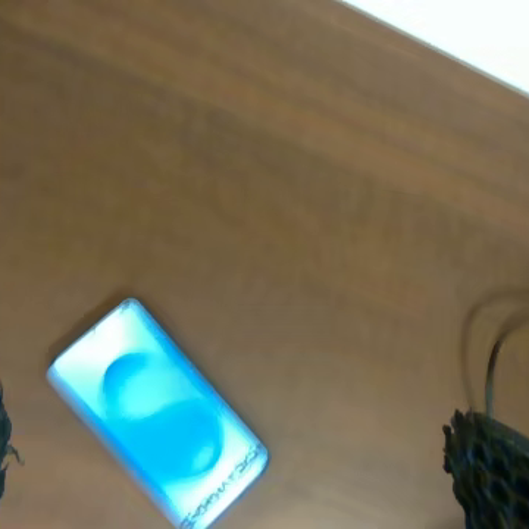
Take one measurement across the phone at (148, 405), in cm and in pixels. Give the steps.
Physical size: about 16.2 cm
Opposite edges: (85, 332), (232, 502)
Size in pixels = sqrt((232 - 85)^2 + (502 - 332)^2) = 225 px
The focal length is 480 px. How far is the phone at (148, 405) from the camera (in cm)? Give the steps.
Depth = focal length * physical size / size in pixels = 480 * 16.2 / 225 = 34.6 cm
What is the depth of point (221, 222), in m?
0.382
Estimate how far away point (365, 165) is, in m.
0.423
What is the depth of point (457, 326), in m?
0.417
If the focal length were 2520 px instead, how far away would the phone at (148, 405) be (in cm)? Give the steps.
Depth = focal length * physical size / size in pixels = 2520 * 16.2 / 225 = 181.4 cm
